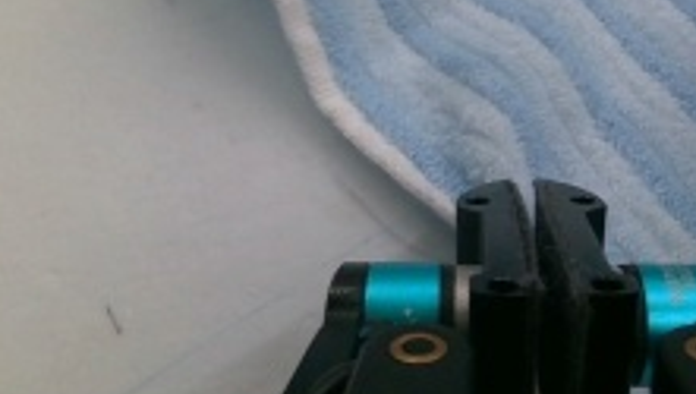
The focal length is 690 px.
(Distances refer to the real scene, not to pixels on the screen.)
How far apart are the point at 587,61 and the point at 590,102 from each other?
1.3 centimetres

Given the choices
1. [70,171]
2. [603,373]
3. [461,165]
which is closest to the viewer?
[603,373]

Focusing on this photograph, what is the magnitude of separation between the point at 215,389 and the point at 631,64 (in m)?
0.096

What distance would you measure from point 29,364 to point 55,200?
2.9 centimetres

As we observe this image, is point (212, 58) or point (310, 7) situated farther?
point (212, 58)

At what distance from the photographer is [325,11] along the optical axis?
12.2 centimetres

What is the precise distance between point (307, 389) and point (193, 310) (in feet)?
0.158

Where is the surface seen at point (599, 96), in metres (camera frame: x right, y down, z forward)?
(0.047, -0.019, 0.122)

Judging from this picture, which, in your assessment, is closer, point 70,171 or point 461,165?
point 461,165

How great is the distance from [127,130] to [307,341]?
0.178 feet

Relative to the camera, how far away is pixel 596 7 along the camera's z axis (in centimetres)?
14.2

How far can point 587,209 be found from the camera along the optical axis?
0.280ft

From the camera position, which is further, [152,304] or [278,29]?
[278,29]

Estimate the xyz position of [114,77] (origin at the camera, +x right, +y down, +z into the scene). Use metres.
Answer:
(-0.044, -0.023, 0.141)

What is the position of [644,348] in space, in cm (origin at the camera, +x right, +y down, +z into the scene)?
(3.3, 1.7, 7.2)

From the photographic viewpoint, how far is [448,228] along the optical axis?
0.103 metres

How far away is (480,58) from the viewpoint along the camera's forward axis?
0.418 feet

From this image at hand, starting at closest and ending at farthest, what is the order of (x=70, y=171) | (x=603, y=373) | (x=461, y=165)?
(x=603, y=373) → (x=461, y=165) → (x=70, y=171)

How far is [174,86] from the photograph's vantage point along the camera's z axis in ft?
0.455

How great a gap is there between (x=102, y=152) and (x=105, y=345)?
3.7 cm

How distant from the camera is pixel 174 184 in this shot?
0.414 feet

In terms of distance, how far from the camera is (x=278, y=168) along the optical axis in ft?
0.416

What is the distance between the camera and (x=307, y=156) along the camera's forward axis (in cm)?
12.8
